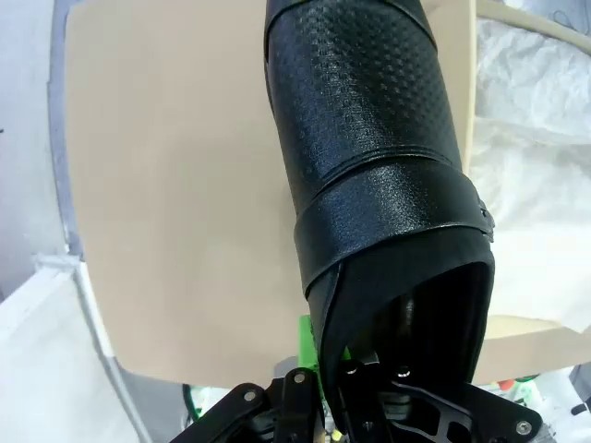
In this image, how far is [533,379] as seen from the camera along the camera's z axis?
669mm

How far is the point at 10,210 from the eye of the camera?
1.434 m

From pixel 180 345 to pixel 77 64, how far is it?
0.443 meters

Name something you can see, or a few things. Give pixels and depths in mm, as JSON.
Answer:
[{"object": "shoe", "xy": [370, 137], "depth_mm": 96}]

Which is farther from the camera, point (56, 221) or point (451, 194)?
point (56, 221)

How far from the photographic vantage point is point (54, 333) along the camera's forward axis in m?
1.289

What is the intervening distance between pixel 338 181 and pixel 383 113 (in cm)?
2.6

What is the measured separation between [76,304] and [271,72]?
1869 millimetres

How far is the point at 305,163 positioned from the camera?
10.6cm

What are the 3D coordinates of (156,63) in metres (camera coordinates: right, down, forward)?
(-0.162, -0.190, 0.331)

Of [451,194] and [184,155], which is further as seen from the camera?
[184,155]

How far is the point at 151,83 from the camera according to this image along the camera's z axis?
341 millimetres

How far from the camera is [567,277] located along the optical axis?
0.341m

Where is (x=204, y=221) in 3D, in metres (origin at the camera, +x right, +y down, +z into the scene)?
(-0.116, -0.007, 0.408)

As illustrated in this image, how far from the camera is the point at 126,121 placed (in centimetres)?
35.9

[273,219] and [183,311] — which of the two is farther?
[183,311]

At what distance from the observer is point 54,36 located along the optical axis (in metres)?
1.081

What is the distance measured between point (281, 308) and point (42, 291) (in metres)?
1.526
